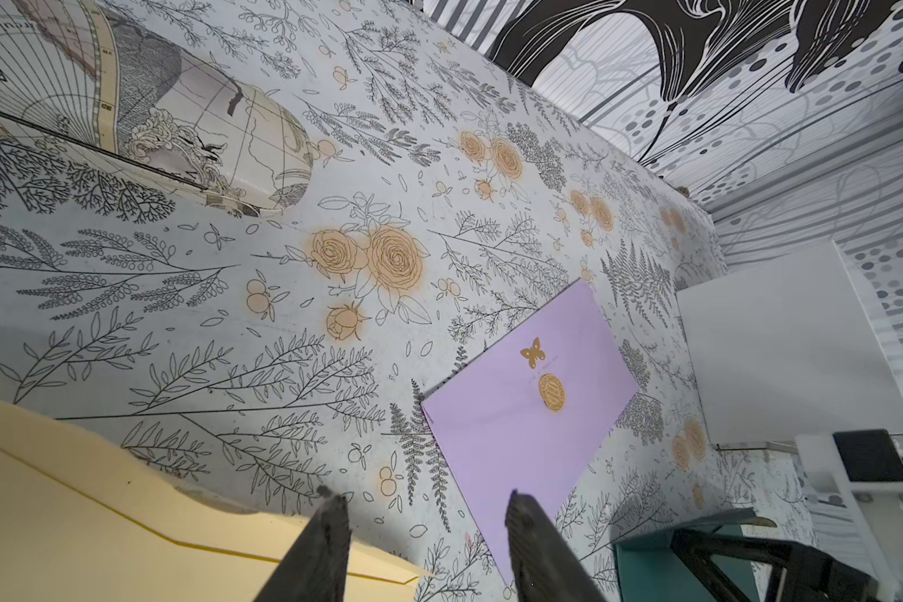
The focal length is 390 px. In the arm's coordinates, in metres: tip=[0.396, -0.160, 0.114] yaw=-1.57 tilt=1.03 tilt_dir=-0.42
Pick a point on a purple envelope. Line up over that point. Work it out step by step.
Purple envelope: at (524, 414)
Where the gripper would land: (292, 501)
Gap right in the picture ≈ 0.154 m
Gap up in the picture ≈ 0.048 m
Picture right, in the arm's axes = (cos(yaw), sin(yaw)) = (cos(-1.57), sin(-1.57)) = (0.001, -1.000)
Picture up, in the arm's axes = (-sin(yaw), cos(yaw)) = (1.000, 0.001)
Move = gap right · picture right + gap up · picture up = 0.154 · (0.001, -1.000) + 0.048 · (1.000, 0.001) = (0.048, -0.154) m
Goal = tip + move = (0.396, -0.160) + (0.048, -0.154) = (0.444, -0.314) m
Length of the move = √(0.048² + (-0.154)²) = 0.161 m
Lined up before moving (within 0.02 m)? 0.161 ≥ 0.02, so no
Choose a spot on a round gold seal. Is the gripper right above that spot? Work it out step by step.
Round gold seal: at (551, 390)
Where the gripper would land: (292, 501)
Gap right in the picture ≈ 0.185 m
Gap up in the picture ≈ 0.067 m
Picture right, in the arm's axes = (cos(yaw), sin(yaw)) = (cos(-1.57), sin(-1.57)) = (0.001, -1.000)
Picture up, in the arm's axes = (-sin(yaw), cos(yaw)) = (1.000, 0.001)
Move = gap right · picture right + gap up · picture up = 0.185 · (0.001, -1.000) + 0.067 · (1.000, 0.001) = (0.067, -0.185) m
Goal = tip + move = (0.396, -0.160) + (0.067, -0.185) = (0.463, -0.345) m
Length of the move = √(0.067² + (-0.185)²) = 0.197 m
Lined up (within 0.02 m)? 0.197 ≥ 0.02, so no
